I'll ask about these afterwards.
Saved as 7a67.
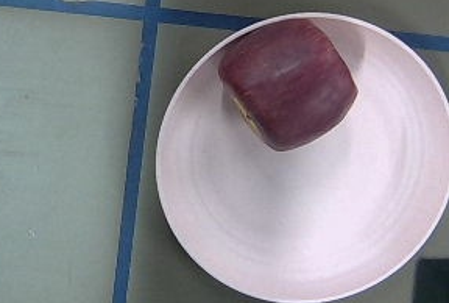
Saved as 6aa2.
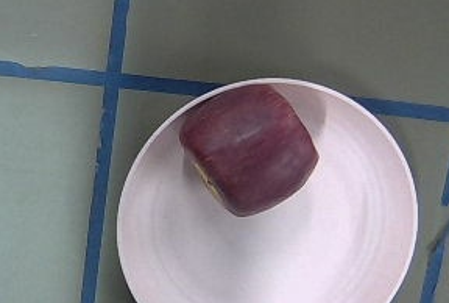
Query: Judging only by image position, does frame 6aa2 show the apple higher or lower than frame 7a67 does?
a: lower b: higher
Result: a
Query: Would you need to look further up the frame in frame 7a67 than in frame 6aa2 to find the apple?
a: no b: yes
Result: b
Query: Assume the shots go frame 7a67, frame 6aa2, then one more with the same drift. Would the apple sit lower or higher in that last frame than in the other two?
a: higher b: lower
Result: b
